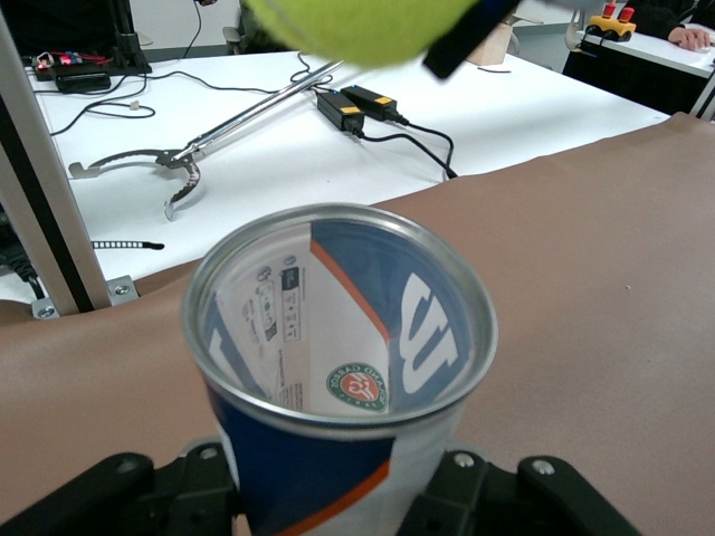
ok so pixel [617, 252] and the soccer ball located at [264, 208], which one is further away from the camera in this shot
soccer ball not found
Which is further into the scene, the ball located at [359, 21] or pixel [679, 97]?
pixel [679, 97]
